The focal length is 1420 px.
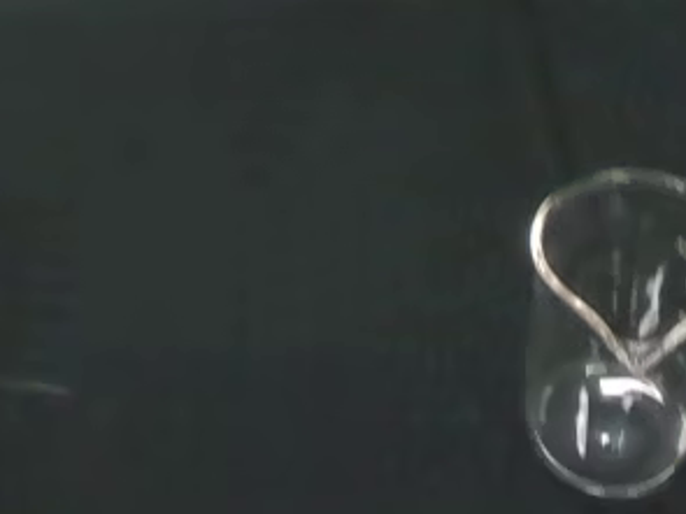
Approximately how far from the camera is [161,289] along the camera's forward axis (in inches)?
22.47

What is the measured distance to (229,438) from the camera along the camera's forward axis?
524 mm

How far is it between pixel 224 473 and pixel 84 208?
147 millimetres

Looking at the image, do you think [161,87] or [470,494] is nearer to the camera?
[470,494]

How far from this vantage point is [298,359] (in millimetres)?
546

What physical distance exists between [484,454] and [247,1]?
0.281 metres

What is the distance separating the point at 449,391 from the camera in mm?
534

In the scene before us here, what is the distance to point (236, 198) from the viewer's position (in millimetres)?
602

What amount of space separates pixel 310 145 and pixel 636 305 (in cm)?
18.4

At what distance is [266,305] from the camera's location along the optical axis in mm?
564

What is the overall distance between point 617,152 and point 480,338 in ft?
0.392

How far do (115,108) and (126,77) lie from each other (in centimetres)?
2.1

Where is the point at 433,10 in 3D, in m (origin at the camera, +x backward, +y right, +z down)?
(-0.681, 0.044, -0.120)

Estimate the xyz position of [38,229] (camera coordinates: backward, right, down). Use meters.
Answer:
(-0.594, -0.126, -0.012)

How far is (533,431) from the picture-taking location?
514mm

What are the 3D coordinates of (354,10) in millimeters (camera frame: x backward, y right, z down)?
(-682, 6, -120)

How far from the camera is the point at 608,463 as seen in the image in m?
0.496

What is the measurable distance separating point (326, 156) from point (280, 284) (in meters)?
0.074

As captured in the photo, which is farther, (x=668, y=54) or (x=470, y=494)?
(x=668, y=54)

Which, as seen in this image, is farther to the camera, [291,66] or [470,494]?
[291,66]

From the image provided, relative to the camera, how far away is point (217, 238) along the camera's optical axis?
1.929 feet
